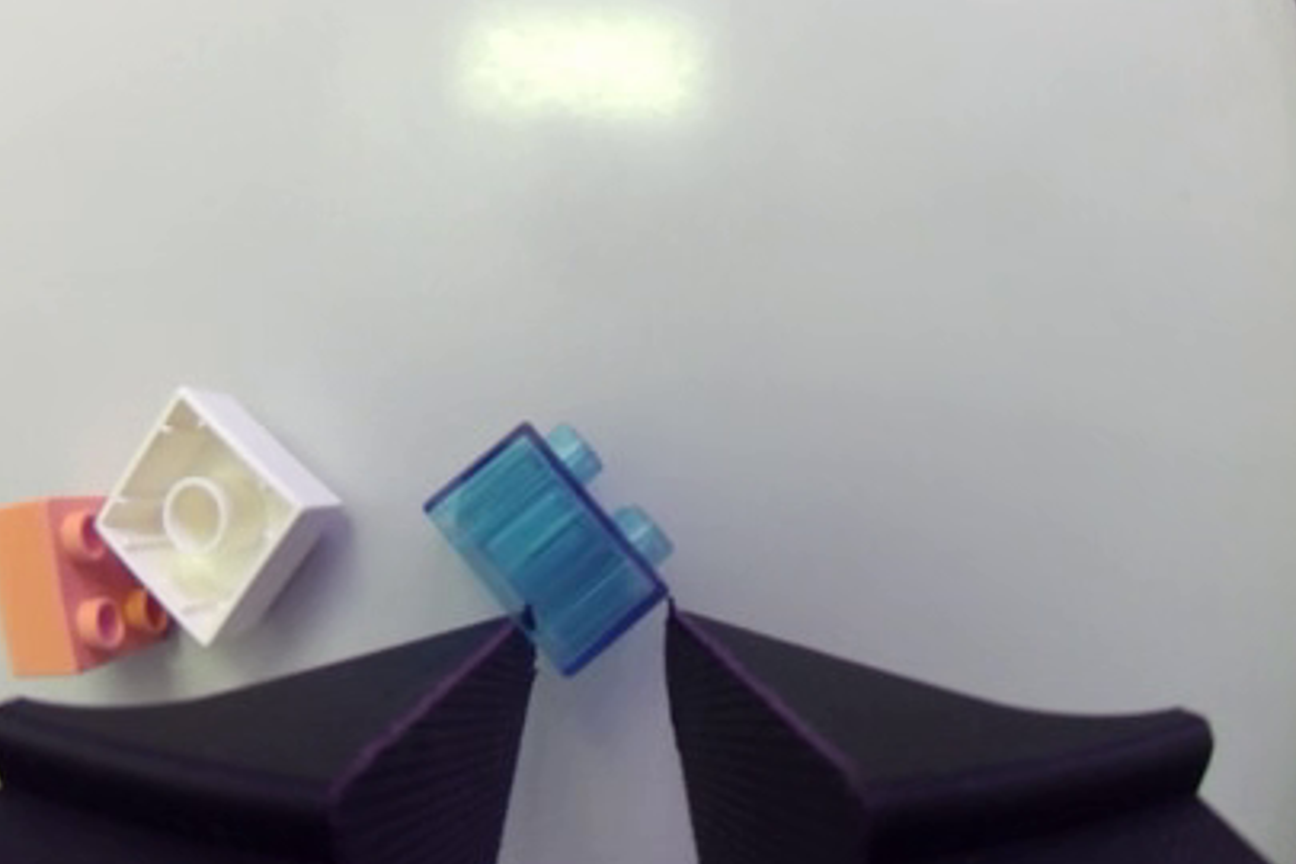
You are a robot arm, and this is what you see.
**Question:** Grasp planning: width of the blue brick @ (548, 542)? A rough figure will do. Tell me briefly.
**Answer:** Probably around 2 cm.

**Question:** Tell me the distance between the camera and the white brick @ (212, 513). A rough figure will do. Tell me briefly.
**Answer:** 11 cm.

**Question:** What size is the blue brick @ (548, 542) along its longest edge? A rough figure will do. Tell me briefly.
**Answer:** My estimate is 3 cm.

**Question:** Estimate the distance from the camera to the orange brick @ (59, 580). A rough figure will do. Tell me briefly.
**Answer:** Roughly 10 cm.

